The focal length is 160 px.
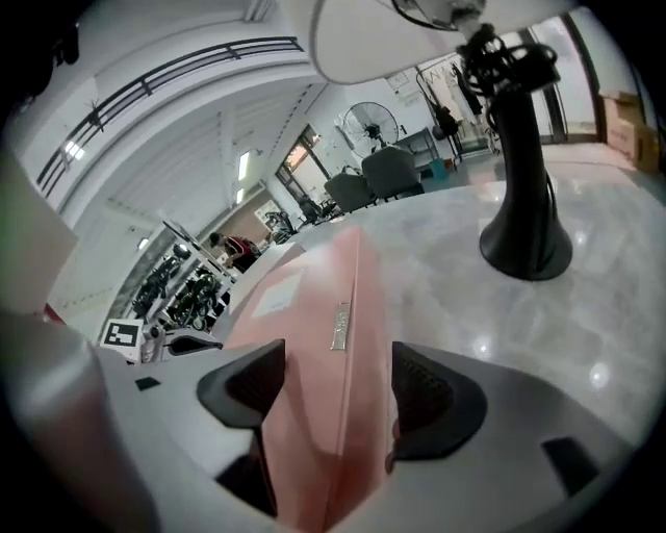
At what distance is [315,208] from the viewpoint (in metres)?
4.071

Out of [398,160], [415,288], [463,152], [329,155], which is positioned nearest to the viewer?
[415,288]

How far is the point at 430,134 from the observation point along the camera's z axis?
5.912 feet

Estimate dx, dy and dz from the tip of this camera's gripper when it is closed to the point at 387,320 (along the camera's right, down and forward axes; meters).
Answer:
(0.060, 0.005, 0.046)

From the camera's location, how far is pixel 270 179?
208.42 inches

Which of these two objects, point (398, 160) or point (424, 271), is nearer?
point (424, 271)

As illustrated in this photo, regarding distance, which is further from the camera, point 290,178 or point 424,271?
point 290,178

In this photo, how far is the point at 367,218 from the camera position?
0.379m

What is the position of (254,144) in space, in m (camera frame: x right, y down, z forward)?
(-1.939, -2.853, 2.947)

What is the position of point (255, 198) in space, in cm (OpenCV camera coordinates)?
(-300.3, -245.6, 523.7)

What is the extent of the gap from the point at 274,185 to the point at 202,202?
2.753 metres

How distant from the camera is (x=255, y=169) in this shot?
4.435 metres

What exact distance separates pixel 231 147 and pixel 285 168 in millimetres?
3022

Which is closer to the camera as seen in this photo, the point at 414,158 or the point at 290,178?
the point at 414,158

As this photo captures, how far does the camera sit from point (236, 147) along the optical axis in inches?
98.93

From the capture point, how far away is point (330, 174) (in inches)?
130.44

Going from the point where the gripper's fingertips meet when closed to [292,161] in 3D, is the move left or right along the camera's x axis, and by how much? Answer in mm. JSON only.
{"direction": "left", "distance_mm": 1395}

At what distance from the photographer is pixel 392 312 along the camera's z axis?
154 mm

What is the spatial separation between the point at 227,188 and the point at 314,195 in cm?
267.1

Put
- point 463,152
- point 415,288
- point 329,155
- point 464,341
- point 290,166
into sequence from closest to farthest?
point 464,341, point 415,288, point 463,152, point 329,155, point 290,166

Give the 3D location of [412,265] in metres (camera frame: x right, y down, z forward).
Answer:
(0.094, 0.002, 0.181)

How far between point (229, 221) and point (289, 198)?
2.399m

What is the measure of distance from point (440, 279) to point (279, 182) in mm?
6586

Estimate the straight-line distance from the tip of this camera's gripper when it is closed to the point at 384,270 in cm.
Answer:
13.4

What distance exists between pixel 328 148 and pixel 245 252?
2.566 m

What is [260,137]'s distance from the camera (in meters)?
2.887
